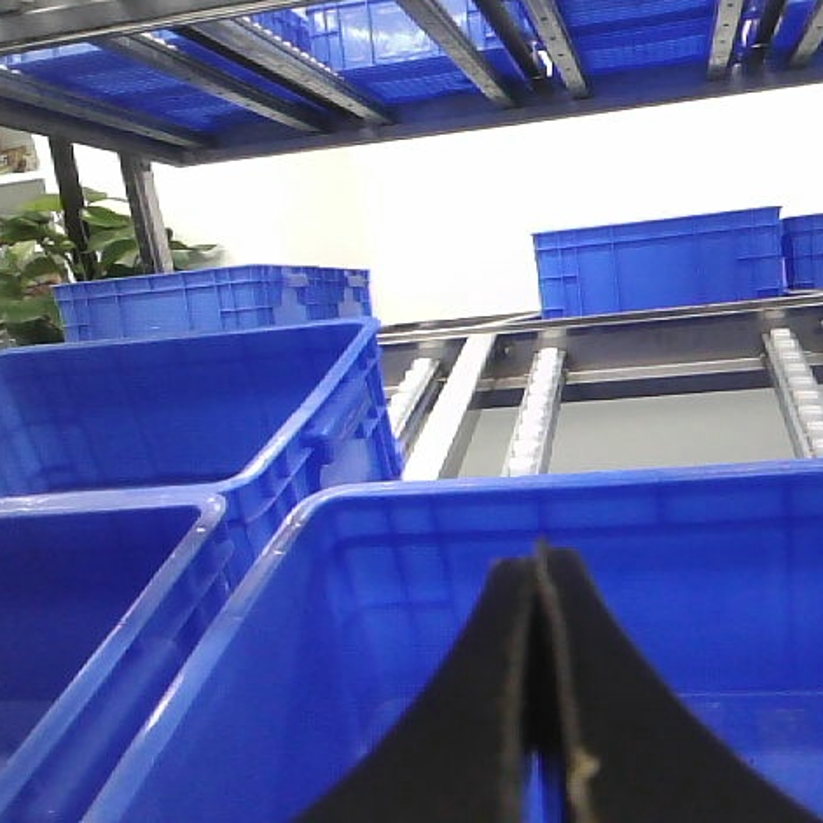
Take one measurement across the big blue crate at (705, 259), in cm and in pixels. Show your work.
Real size ~ 42.0 cm
Edges: (541, 277), (780, 250)
Apparent size = sqrt((780 - 541)**2 + (277 - 250)**2) = 241 px
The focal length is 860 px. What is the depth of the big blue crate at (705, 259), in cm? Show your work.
Distance = focal length * real size / apparent size = 860 * 42.0 / 241 = 149.9 cm
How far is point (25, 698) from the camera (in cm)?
62.4
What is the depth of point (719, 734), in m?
0.51
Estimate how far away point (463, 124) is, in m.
2.16
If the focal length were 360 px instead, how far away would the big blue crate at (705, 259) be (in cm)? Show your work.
Distance = focal length * real size / apparent size = 360 * 42.0 / 241 = 62.7 cm
